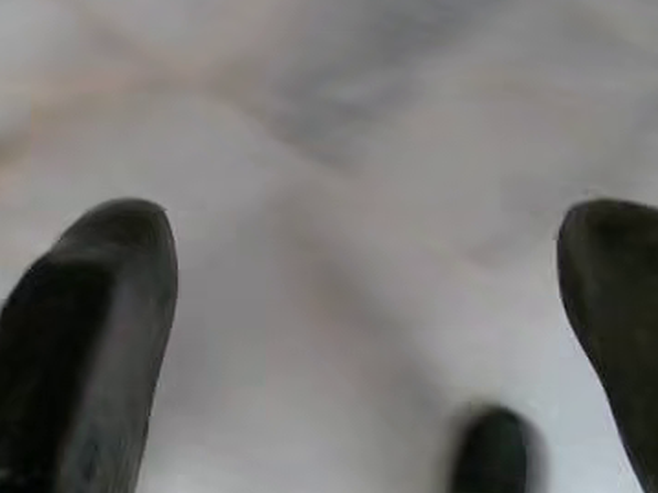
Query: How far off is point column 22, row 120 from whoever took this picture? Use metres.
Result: 0.750
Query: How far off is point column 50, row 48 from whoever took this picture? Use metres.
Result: 0.755
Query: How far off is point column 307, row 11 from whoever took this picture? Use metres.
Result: 0.754
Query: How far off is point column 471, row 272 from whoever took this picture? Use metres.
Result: 0.662
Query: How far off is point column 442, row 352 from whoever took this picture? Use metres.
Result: 0.645
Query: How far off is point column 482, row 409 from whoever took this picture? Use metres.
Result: 0.630
